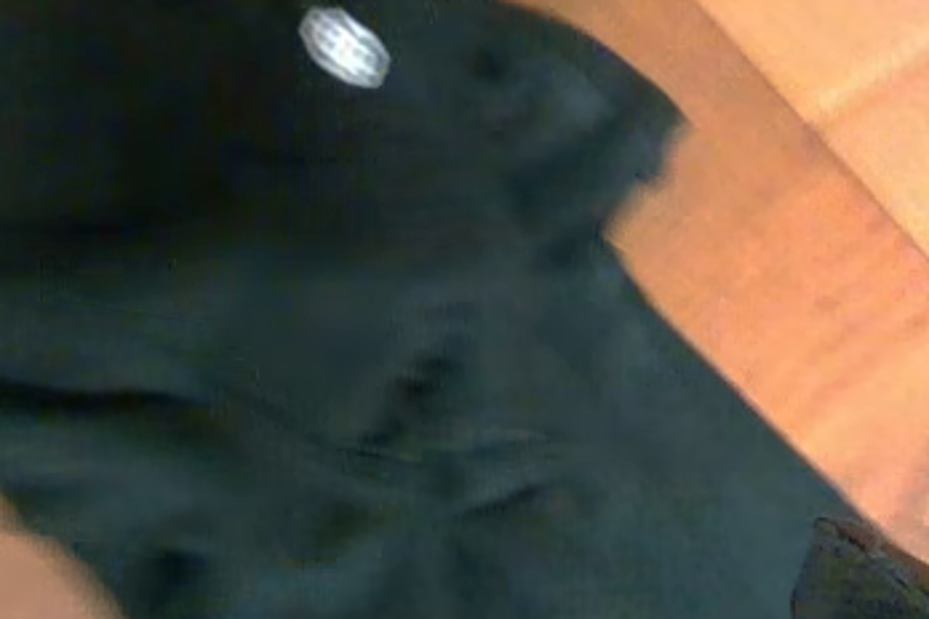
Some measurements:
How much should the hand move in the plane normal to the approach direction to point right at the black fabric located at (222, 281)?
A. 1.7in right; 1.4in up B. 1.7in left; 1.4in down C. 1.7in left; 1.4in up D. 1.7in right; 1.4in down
B
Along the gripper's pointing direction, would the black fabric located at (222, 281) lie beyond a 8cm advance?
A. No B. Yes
B
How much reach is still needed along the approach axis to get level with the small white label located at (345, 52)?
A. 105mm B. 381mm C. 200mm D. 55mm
C
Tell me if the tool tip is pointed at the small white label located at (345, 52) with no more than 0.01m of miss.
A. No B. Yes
A
